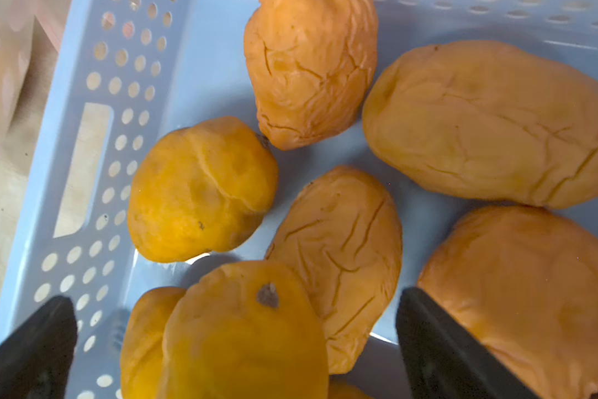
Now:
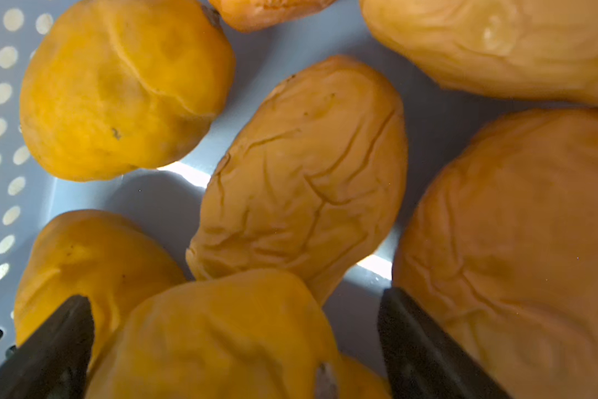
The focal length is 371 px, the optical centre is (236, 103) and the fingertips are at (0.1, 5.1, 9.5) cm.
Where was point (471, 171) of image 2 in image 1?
[450, 251]
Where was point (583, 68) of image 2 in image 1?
[506, 181]
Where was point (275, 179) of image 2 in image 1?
[307, 256]
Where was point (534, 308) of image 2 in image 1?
[498, 346]
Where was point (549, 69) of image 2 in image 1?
[485, 182]
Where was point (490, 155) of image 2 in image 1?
[461, 239]
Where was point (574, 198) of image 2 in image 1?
[514, 269]
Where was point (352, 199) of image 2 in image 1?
[360, 267]
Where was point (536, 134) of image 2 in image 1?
[488, 224]
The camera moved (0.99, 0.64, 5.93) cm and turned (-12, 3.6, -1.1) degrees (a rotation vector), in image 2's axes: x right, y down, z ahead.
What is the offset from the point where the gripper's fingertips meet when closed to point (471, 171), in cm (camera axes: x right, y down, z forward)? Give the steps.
Match in image 1: (450, 251)
Lens distortion: small
Without the rotation = (450, 251) rotated by (12, -3.6, 1.1) degrees = (407, 167)
Parallax in x = 407 - 471 = -64 px
Pixels from centre = 407 - 236 = 171 px
Depth = (focal length * move right - pixels from centre * move ahead) / parallax = (371 * 0.99 - 171 * 5.93) / (-64) = (367.29 - 1014.03) / (-64) = -646.74 / (-64) = 10.1 cm
Right of the camera = (x - centre x) * depth / focal length = (471 - 236) * 10.1 / 371 = 6.4 cm
Down from the camera = (y - centre y) * depth / focal length = (171 - 103) * 10.1 / 371 = 1.9 cm
From the fingertips = (right, down, depth) - fingertips = (6.4, 1.9, 10.1) - (0.1, 5.1, 9.5) = (6.3, -3.2, 0.6) cm
Between the fingers? no
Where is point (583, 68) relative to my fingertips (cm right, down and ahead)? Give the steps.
Match in image 1: (506, 181)
Lens distortion: small
Without the rotation = (506, 181) rotated by (12, -3.6, 1.1) degrees = (466, 105)
Parallax in x = 466 - 583 = -117 px
Pixels from centre = 466 - 236 = 230 px
Depth = (focal length * move right - pixels from centre * move ahead) / parallax = (371 * 0.99 - 230 * 5.93) / (-117) = (367.29 - 1363.9) / (-117) = -996.61 / (-117) = 8.5 cm
Right of the camera = (x - centre x) * depth / focal length = (583 - 236) * 8.5 / 371 = 8.0 cm
Down from the camera = (y - centre y) * depth / focal length = (68 - 103) * 8.5 / 371 = -0.8 cm
From the fingertips = (right, down, depth) - fingertips = (8.0, -0.8, 8.5) - (0.1, 5.1, 9.5) = (7.9, -5.9, -1.0) cm
Between the fingers? no
